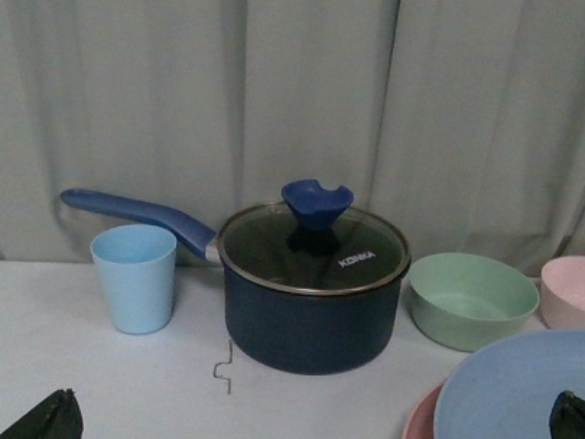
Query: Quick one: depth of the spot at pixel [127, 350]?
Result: 511 mm
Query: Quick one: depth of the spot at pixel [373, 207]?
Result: 601 mm
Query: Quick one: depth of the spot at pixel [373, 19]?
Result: 510 mm
